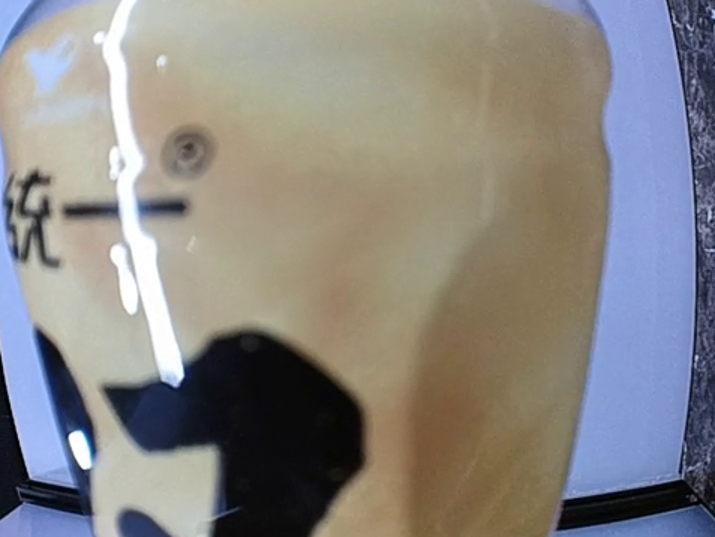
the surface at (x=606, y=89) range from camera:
0.516 m
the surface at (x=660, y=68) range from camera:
0.504 m
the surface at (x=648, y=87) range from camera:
0.509 m
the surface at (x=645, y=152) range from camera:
0.519 m
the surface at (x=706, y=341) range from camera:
0.477 m
